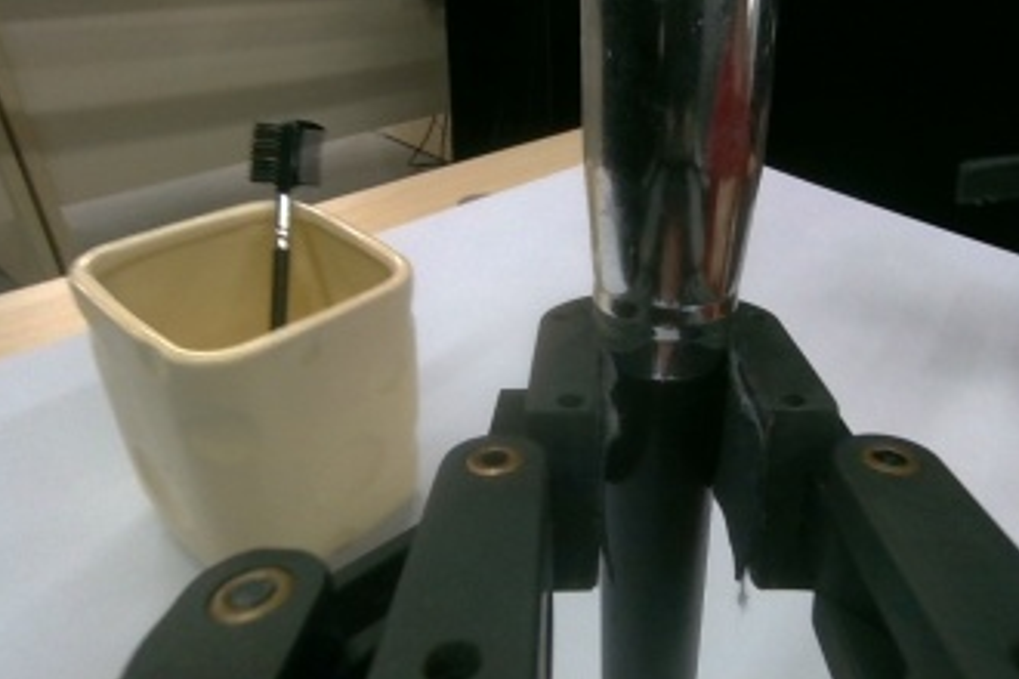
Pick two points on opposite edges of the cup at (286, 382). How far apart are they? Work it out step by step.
Actual size ≈ 9.6 cm
Endpoints: (122, 432), (415, 344)
Apparent size = √((415 - 122)² + (432 - 344)²) = 306 px
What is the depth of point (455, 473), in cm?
6.7
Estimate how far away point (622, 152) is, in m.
0.07
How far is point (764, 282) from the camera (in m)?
0.47
